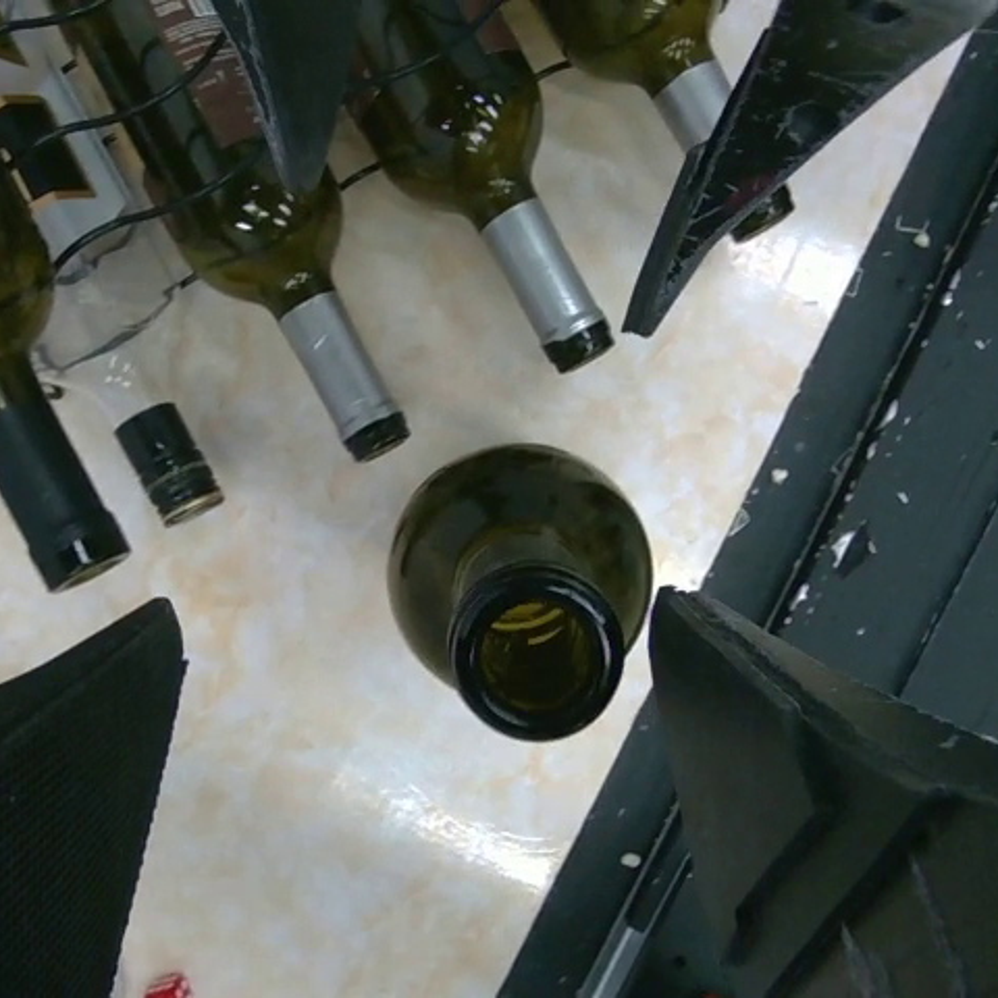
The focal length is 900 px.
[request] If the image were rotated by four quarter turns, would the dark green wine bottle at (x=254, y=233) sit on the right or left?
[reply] left
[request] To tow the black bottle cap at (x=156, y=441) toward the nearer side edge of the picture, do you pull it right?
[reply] no
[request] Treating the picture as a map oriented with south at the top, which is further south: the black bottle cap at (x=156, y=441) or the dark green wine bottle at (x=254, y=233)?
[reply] the dark green wine bottle
